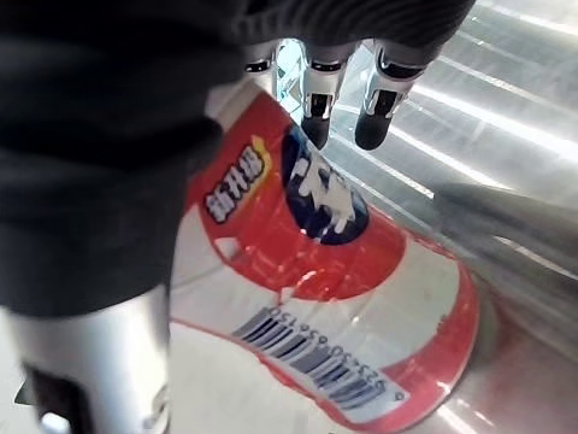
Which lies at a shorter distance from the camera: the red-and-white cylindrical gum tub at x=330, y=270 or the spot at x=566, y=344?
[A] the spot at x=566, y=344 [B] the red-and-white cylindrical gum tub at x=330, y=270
B

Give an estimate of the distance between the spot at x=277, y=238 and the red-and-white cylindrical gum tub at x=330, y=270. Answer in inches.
1.0 inches

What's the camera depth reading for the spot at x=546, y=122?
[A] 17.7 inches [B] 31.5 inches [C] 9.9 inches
C

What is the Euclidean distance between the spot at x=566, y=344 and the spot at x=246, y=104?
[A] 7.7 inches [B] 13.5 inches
A

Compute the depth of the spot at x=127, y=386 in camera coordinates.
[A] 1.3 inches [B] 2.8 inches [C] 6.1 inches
B

